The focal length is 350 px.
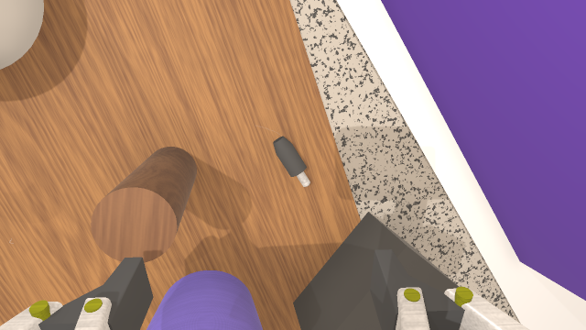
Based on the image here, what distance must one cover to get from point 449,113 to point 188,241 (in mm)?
816

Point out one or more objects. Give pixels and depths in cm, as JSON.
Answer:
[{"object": "block", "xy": [351, 276], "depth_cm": 21.5}, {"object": "cylinder", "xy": [146, 207], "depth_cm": 12.9}, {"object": "plug", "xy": [291, 159], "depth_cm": 21.5}]

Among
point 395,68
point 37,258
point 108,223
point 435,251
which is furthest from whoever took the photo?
point 395,68

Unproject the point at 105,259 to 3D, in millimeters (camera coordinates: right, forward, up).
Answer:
(-117, 220, -59)

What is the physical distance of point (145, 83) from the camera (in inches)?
7.98

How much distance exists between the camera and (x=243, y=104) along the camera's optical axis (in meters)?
0.21

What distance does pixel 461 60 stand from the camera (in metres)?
0.71

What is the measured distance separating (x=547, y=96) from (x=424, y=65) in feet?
1.03

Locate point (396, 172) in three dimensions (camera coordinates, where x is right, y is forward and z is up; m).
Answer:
(0.071, 0.245, -0.005)

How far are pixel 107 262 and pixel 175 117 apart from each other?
0.10 meters

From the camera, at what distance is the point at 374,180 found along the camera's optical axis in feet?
0.80

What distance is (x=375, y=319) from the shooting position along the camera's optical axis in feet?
0.65

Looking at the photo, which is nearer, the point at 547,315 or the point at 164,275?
the point at 164,275

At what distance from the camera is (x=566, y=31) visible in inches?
18.58

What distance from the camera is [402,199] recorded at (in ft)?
0.82

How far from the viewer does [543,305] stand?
1.12m

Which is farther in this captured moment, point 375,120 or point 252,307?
point 375,120

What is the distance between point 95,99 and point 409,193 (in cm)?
20.9
